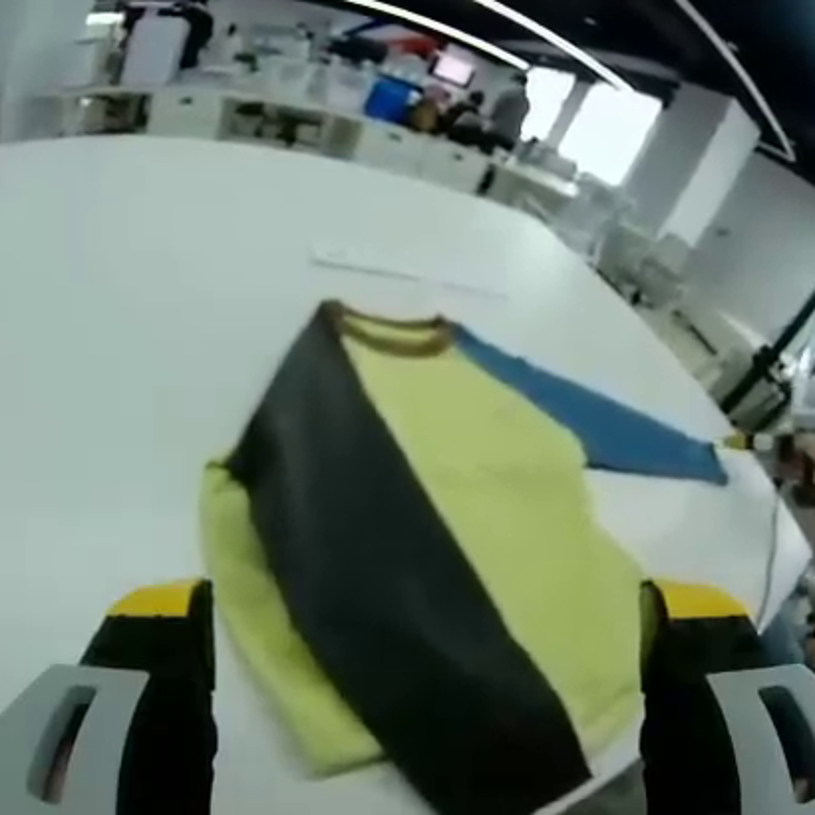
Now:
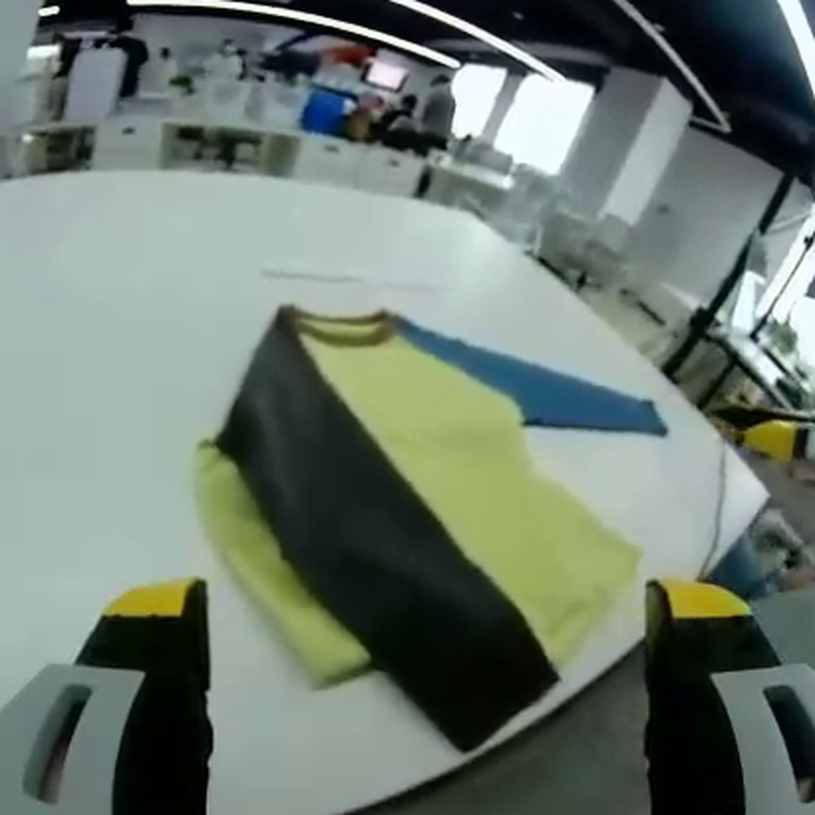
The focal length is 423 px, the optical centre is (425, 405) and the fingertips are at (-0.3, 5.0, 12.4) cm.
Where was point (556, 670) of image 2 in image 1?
[588, 765]
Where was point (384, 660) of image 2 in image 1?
[394, 749]
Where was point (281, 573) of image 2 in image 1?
[285, 639]
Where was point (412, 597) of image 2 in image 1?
[435, 668]
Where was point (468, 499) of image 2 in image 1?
[516, 557]
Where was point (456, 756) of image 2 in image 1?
out of view
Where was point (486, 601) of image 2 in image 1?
[518, 676]
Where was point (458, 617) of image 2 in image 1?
[484, 693]
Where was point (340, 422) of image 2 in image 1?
[377, 446]
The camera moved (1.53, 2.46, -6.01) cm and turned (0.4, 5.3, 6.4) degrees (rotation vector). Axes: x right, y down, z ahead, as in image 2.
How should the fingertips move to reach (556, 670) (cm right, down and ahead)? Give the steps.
Same point in image 1: (588, 765)
Lens distortion: too large to triangulate
Estimated depth ≈ 23.6 cm
Right of the camera ≈ 8.9 cm
Down from the camera ≈ 18.0 cm
Offset = (right, down, depth) - fingertips = (8.9, 18.0, 23.6) - (-0.3, 5.0, 12.4) = (9.2, 13.0, 11.2) cm
If I closed now, would that point be between the fingertips? no
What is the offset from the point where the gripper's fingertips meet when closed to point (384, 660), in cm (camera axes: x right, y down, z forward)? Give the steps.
Same point in image 1: (394, 749)
Lens distortion: too large to triangulate
Estimated depth ≈ 21.2 cm
Right of the camera ≈ -2.4 cm
Down from the camera ≈ 14.8 cm
Offset = (right, down, depth) - fingertips = (-2.4, 14.8, 21.2) - (-0.3, 5.0, 12.4) = (-2.1, 9.8, 8.8) cm
If I closed now, would that point be between the fingertips? no
